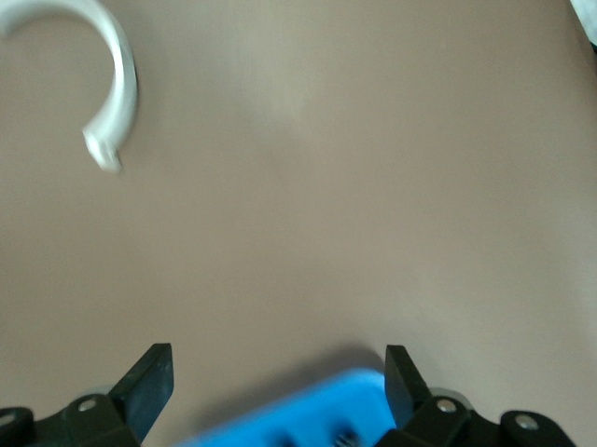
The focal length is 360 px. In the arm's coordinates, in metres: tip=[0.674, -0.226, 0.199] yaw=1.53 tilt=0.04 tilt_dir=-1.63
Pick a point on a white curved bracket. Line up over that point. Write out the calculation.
White curved bracket: at (106, 130)
Spot straight below the gripper: (300, 271)
Offset right in the image: about -0.181 m
Offset up in the image: about 0.141 m
Image right, in the arm's axes = (cos(yaw), sin(yaw)) = (cos(1.53), sin(1.53)) = (0.041, 0.999)
Image up, in the arm's axes = (-sin(yaw), cos(yaw)) = (-0.999, 0.041)
Move = offset right * image right + offset up * image up = -0.181 * (0.041, 0.999) + 0.141 * (-0.999, 0.041) = (-0.148, -0.175) m
Goal = tip + move = (0.674, -0.226) + (-0.148, -0.175) = (0.526, -0.401) m
Distance to move = sqrt((-0.148)^2 + (-0.175)^2) = 0.229 m
Lined up before the move (within 0.02 m)? 0.229 >= 0.02, so no
